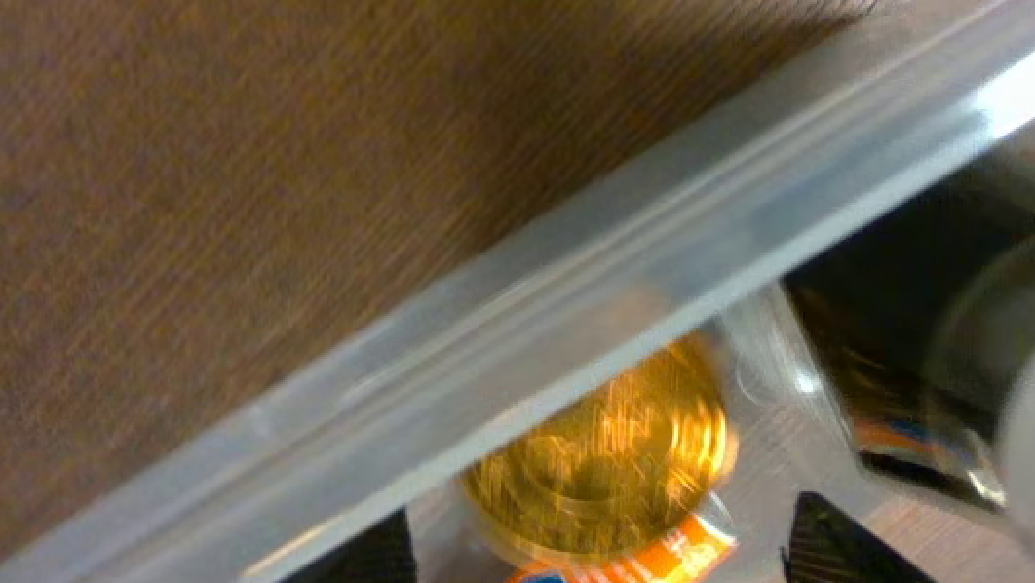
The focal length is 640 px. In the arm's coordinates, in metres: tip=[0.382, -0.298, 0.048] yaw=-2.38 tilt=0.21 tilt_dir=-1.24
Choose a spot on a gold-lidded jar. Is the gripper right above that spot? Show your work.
Gold-lidded jar: at (585, 490)
Where the gripper would land: (584, 396)
Error right in the picture: about 0.000 m
Error up in the picture: about -0.022 m
Picture right, in the arm's axes = (cos(yaw), sin(yaw)) = (cos(-2.38), sin(-2.38)) = (-0.724, -0.690)
Picture up, in the arm's axes = (-sin(yaw), cos(yaw)) = (0.690, -0.724)
Move = error right * picture right + error up * picture up = 0.000 * (-0.724, -0.690) + (-0.022) * (0.690, -0.724) = (-0.015, 0.016) m
New position = tip + move = (0.382, -0.298) + (-0.015, 0.016) = (0.367, -0.282) m
Distance to move = sqrt((-0.015)^2 + 0.016^2) = 0.022 m
Lined up (within 0.02 m)? 0.022 >= 0.02, so no
